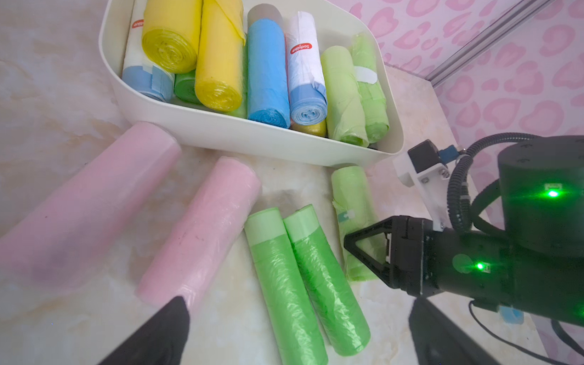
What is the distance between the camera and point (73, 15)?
about 0.255 m
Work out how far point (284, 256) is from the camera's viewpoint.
about 0.236 m
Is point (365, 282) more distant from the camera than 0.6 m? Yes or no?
no
